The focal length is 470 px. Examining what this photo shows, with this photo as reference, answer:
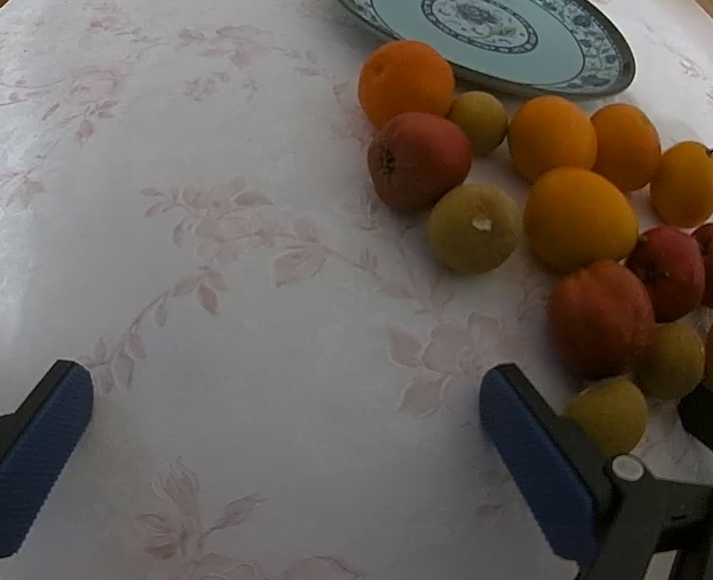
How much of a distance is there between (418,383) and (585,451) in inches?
2.03

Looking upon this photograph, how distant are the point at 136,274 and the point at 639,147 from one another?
7.13 inches

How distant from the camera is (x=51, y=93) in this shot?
0.16 meters

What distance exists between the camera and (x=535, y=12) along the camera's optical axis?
23.4cm

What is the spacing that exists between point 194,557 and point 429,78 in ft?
0.51

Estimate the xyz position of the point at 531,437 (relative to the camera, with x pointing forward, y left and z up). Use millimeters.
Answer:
(90, -37, -31)

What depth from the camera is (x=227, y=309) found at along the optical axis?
0.12 metres

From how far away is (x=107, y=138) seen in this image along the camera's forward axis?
0.15 metres

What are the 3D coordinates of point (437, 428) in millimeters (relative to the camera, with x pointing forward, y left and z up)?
(116, -22, -36)

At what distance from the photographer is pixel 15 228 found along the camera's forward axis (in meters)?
0.12

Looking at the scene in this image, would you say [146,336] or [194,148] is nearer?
[146,336]

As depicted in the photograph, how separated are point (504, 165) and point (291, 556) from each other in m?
0.14

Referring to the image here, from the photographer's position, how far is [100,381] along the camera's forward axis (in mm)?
108

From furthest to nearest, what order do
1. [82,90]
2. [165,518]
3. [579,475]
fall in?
1. [82,90]
2. [165,518]
3. [579,475]

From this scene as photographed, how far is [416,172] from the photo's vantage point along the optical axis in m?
0.13

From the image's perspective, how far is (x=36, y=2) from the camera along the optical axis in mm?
203

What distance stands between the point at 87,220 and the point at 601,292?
153mm

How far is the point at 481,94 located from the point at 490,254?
0.215 ft

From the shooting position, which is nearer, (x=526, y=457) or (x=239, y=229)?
(x=526, y=457)

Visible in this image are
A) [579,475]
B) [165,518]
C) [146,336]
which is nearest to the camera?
[579,475]

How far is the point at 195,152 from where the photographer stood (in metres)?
0.15

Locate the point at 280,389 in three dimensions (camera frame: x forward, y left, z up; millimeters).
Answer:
(115, 19, -25)

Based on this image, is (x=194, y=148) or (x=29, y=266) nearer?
(x=29, y=266)
